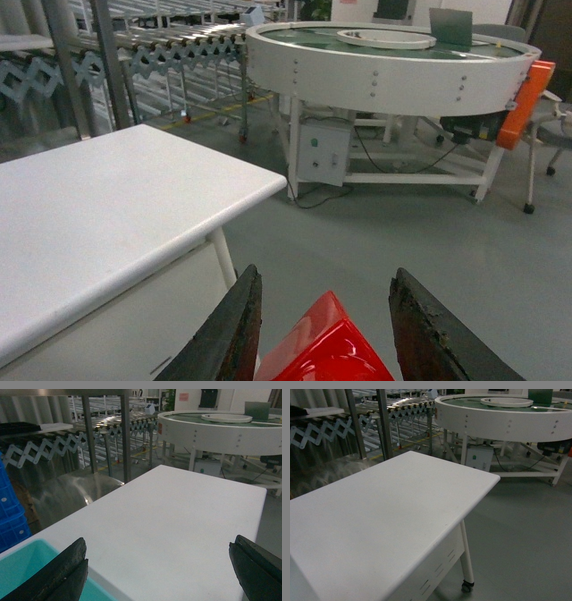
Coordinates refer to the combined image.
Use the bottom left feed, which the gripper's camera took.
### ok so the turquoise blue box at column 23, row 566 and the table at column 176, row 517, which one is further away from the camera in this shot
The table.

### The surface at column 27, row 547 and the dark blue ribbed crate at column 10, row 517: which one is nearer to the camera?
Should be the surface at column 27, row 547.

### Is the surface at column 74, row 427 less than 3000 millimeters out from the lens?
Yes

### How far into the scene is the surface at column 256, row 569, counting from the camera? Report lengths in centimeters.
The surface at column 256, row 569 sits about 7.8 centimeters away.

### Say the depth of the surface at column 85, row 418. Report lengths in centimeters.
Depth: 133.6 centimeters.

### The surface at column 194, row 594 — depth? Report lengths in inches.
13.2 inches.

